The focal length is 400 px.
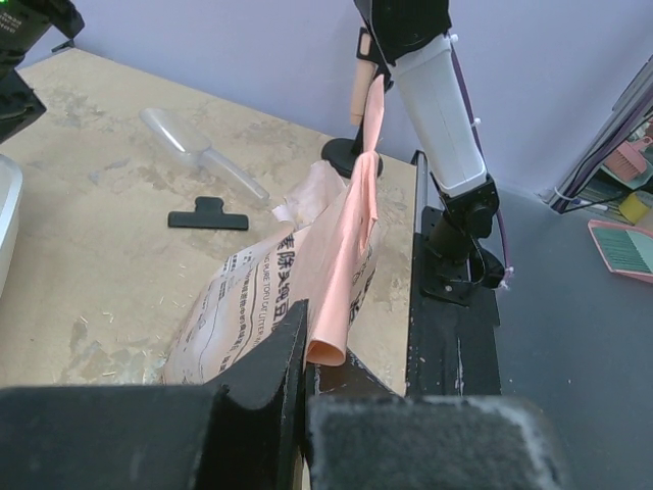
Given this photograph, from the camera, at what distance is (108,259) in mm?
441

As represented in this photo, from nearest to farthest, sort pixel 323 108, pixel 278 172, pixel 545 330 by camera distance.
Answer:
pixel 545 330, pixel 278 172, pixel 323 108

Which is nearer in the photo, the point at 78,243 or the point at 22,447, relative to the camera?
the point at 22,447

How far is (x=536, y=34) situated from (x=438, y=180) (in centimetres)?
38.2

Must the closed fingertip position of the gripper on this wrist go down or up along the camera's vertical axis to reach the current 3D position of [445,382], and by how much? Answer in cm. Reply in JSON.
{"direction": "down", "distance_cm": 12.5}

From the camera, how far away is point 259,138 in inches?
27.73

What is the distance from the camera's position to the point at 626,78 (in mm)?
660

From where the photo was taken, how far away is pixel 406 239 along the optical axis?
2.021 ft

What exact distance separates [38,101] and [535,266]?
0.693 meters

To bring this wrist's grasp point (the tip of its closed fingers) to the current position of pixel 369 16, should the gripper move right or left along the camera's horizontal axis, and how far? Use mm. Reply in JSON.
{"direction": "right", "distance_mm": 39}

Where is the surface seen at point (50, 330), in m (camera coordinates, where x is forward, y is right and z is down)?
(0.370, -0.266, 0.077)

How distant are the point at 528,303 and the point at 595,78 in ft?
1.361

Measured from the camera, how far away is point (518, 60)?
0.674 m

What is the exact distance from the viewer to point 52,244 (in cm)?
43.5

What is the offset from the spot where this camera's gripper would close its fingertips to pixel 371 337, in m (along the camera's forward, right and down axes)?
(0.318, 0.054, 0.080)

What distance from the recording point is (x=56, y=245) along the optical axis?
436mm

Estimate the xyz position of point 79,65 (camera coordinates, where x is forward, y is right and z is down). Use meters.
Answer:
(0.717, -0.463, -0.332)

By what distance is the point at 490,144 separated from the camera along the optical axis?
77.7 centimetres

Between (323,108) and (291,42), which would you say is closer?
(291,42)

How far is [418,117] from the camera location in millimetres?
408

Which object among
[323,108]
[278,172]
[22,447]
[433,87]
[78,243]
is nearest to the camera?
[22,447]

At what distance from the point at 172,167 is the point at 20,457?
60.8 centimetres

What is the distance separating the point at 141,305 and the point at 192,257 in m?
0.086

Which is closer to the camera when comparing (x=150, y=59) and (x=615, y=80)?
(x=615, y=80)

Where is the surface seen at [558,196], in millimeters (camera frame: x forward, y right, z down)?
(786, 450, -103)

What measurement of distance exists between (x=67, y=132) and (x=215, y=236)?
0.291 metres

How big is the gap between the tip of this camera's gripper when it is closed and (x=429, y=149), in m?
0.340
